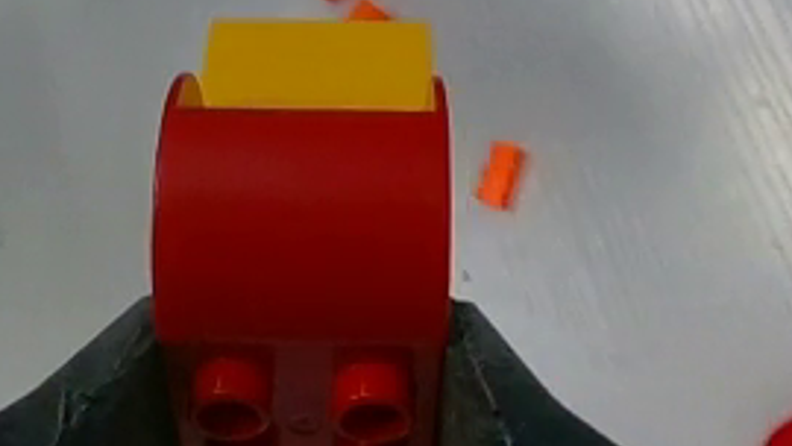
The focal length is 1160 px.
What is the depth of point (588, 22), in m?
0.432
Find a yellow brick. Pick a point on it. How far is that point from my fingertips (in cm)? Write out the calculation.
Where the fingertips would meet: at (307, 325), depth ≈ 14.9 cm
Yellow brick: at (321, 66), depth ≈ 15.5 cm
Forward = object depth - fingertip depth = 15.5 - 14.9 = 0.6 cm
Right of the fingertips ≈ 0.2 cm
Down from the fingertips ≈ -3.4 cm
Total distance = √(forward² + right² + down²) = √(0.6² + 0.2² + (-3.4)²) = 3.5 cm
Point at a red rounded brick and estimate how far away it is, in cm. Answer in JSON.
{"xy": [300, 277], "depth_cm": 12.3}
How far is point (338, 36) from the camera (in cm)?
15.8
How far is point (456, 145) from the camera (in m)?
0.443
